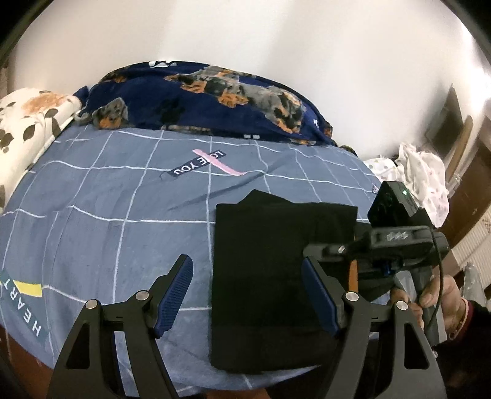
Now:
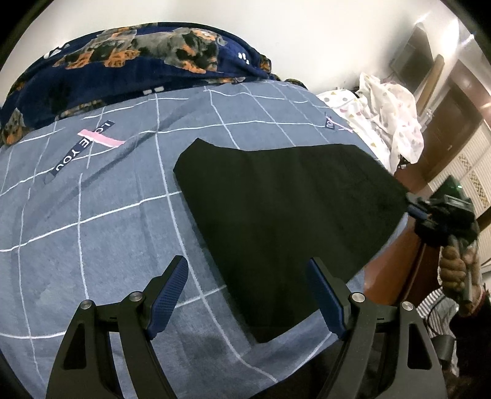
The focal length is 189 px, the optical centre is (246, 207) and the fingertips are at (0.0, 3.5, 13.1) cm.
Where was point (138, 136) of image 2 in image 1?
[254, 172]
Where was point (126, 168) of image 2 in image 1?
[247, 194]
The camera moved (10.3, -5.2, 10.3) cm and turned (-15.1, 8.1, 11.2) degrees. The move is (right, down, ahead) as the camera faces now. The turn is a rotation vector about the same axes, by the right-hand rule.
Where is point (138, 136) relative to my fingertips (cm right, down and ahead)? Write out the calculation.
Same point in image 1: (254, 172)
Lens distortion: too large to triangulate
Depth ≈ 23.5 cm
Right of the camera ≈ -16.2 cm
Down from the camera ≈ -10.7 cm
Offset = (right, down, depth) - fingertips = (-16.2, -10.7, 23.5) - (0.0, 3.5, 13.1) = (-16.2, -14.2, 10.4) cm
Is that point where the fingertips would close? no
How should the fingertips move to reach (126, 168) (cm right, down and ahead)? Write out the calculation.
Same point in image 1: (247, 194)
Lens distortion: too large to triangulate
Depth ≈ 21.1 cm
Right of the camera ≈ -15.9 cm
Down from the camera ≈ -5.2 cm
Offset = (right, down, depth) - fingertips = (-15.9, -5.2, 21.1) - (0.0, 3.5, 13.1) = (-15.9, -8.7, 8.0) cm
Is that point where the fingertips would close? no
